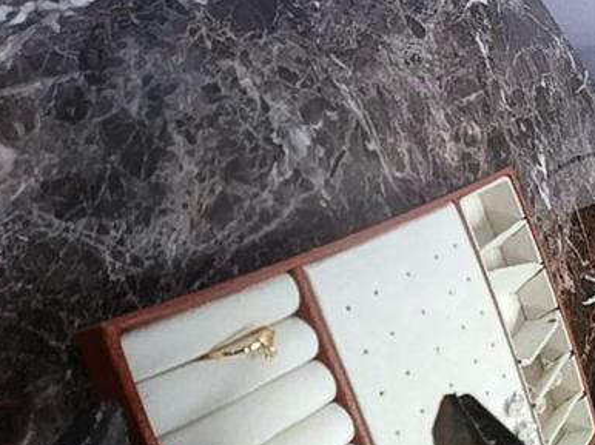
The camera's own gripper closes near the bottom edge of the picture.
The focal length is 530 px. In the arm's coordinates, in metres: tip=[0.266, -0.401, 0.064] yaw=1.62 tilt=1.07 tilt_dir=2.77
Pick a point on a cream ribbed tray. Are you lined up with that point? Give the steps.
Cream ribbed tray: at (409, 316)
Spot straight below the gripper: (207, 426)
Offset right in the picture ≈ 0.072 m
Offset up in the picture ≈ 0.034 m
Picture right, in the arm's axes = (cos(yaw), sin(yaw)) = (cos(1.62), sin(1.62)) = (-0.049, 0.999)
Picture up, in the arm's axes = (-sin(yaw), cos(yaw)) = (-0.999, -0.049)
Move = offset right * picture right + offset up * picture up = 0.072 * (-0.049, 0.999) + 0.034 * (-0.999, -0.049) = (-0.037, 0.070) m
Target = tip + move = (0.266, -0.401) + (-0.037, 0.070) = (0.229, -0.331) m
Length of the move = sqrt((-0.037)^2 + 0.070^2) = 0.079 m
Lined up (within 0.02 m)? 0.079 >= 0.02, so no
